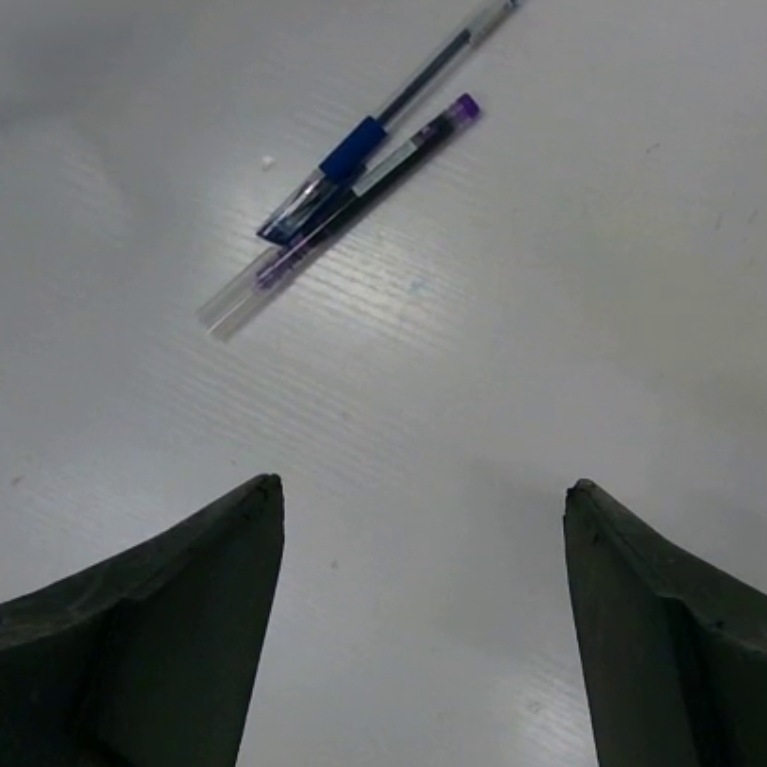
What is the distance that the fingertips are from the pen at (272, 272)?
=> 7.0 inches
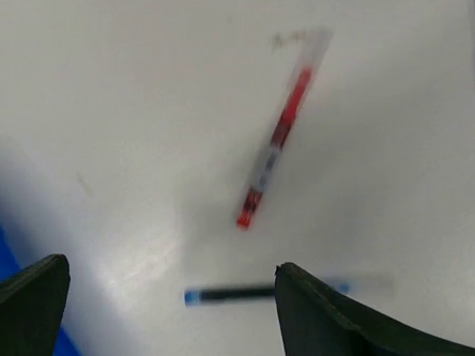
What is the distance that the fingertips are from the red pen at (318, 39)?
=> 8.3 inches
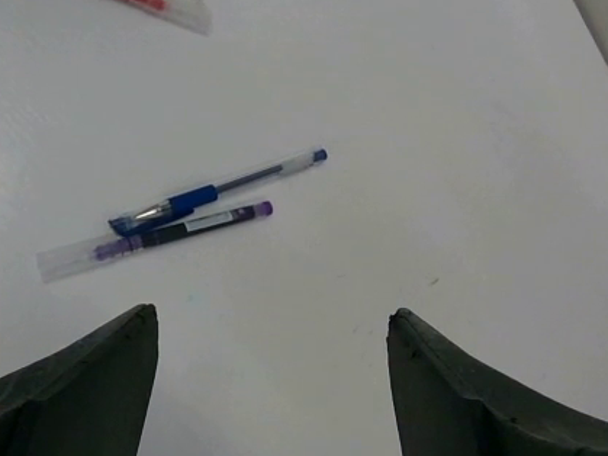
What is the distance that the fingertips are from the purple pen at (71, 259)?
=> 7.8 inches
